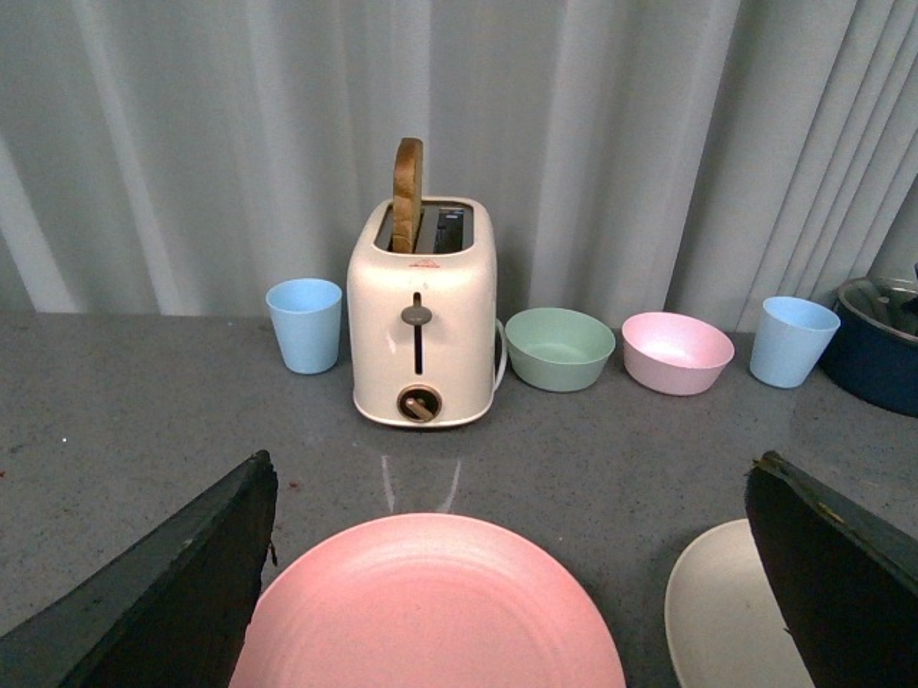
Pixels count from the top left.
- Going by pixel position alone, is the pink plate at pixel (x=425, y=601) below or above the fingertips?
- The pink plate at pixel (x=425, y=601) appears below the fingertips in the photo.
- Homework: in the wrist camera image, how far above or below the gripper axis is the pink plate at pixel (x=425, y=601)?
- Around 27.6 centimeters down, I think.
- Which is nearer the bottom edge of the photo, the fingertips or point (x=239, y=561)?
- Point (x=239, y=561) is closer to the bottom edge than the fingertips.
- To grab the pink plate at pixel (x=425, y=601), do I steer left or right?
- left
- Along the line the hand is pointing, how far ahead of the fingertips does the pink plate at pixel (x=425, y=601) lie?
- 17.8 centimeters from the fingertips.
